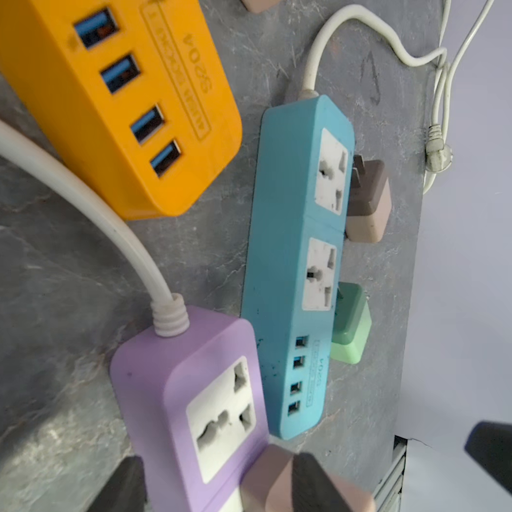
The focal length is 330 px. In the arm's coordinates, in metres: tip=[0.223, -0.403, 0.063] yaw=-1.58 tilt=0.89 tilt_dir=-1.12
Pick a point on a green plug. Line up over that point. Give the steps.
Green plug: pixel (354, 318)
Spot straight below the gripper: (157, 446)
Gap right in the image ≈ 0.166 m
Gap up in the image ≈ 0.017 m
Image right, in the arm's axes = (cos(yaw), sin(yaw)) = (cos(-1.58), sin(-1.58)) = (-0.009, -1.000)
Image up, in the arm's axes = (-sin(yaw), cos(yaw)) = (1.000, -0.009)
Move = gap right × image right + gap up × image up = 0.166 × (-0.009, -1.000) + 0.017 × (1.000, -0.009) = (0.016, -0.166) m
Goal = tip + move = (0.223, -0.403) + (0.016, -0.166) = (0.239, -0.569) m
Distance to move = √(0.016² + (-0.166)²) = 0.167 m
Lined up already (within 0.02 m)? 0.167 ≥ 0.02, so no
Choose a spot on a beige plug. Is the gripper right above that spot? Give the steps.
Beige plug: pixel (370, 191)
Spot straight below the gripper: (157, 446)
Gap right in the image ≈ 0.185 m
Gap up in the image ≈ 0.098 m
Image right, in the arm's axes = (cos(yaw), sin(yaw)) = (cos(-1.58), sin(-1.58)) = (-0.009, -1.000)
Image up, in the arm's axes = (-sin(yaw), cos(yaw)) = (1.000, -0.009)
Move = gap right × image right + gap up × image up = 0.185 × (-0.009, -1.000) + 0.098 × (1.000, -0.009) = (0.096, -0.186) m
Goal = tip + move = (0.223, -0.403) + (0.096, -0.186) = (0.319, -0.589) m
Distance to move = √(0.096² + (-0.186)²) = 0.209 m
Lined up (within 0.02 m)? 0.209 ≥ 0.02, so no
